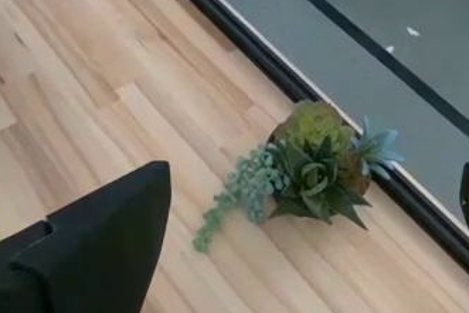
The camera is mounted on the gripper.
**Question:** Current distance from fingertips to the plant at pixel <311, 166> in mm?
**Answer:** 272 millimeters.

